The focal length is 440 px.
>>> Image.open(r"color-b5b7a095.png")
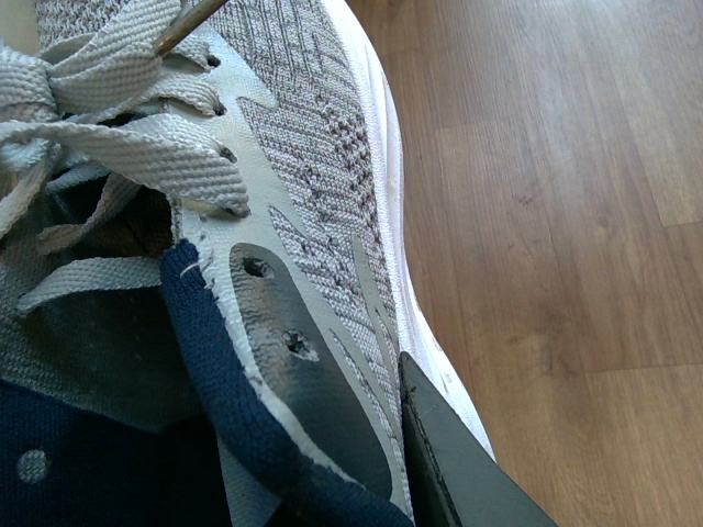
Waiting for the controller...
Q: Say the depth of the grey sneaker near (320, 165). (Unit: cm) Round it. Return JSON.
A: {"result_cm": 10}
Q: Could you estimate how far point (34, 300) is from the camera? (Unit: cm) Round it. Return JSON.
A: {"result_cm": 9}
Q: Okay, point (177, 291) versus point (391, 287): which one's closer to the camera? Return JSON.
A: {"result": "point (177, 291)"}
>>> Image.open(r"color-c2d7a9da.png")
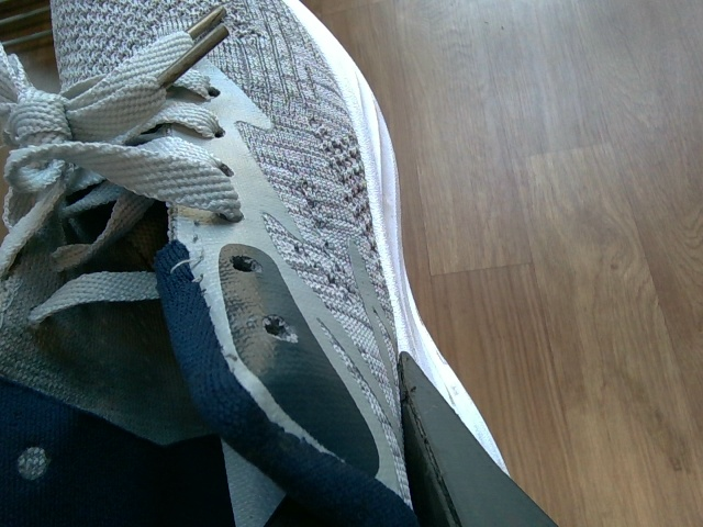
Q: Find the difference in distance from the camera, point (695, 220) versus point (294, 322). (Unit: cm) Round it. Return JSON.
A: {"result_cm": 40}
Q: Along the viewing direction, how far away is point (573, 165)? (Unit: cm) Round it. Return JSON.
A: {"result_cm": 51}
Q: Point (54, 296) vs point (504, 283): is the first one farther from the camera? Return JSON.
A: {"result": false}
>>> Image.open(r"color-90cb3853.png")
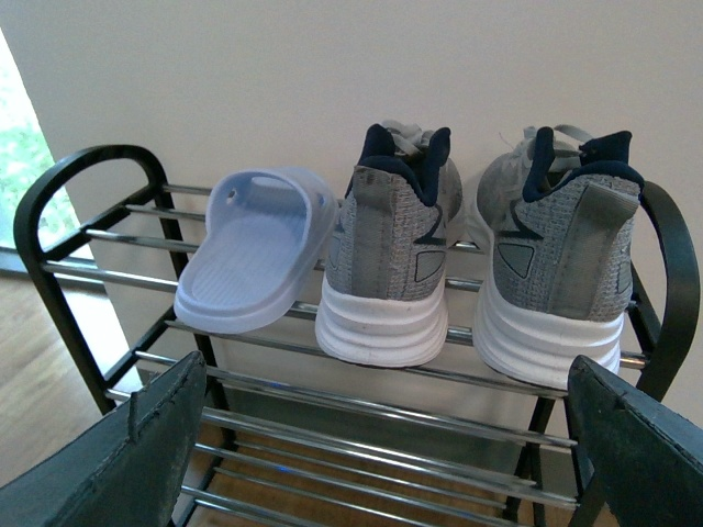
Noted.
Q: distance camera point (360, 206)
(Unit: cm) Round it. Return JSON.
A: {"result_cm": 23}
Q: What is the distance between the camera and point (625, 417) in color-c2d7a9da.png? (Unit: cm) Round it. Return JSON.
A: {"result_cm": 43}
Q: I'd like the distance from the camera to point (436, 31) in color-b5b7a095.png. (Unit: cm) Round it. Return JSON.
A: {"result_cm": 61}
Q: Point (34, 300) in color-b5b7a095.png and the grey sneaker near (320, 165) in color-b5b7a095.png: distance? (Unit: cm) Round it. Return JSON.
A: {"result_cm": 7}
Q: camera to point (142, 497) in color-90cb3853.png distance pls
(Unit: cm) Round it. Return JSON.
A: {"result_cm": 7}
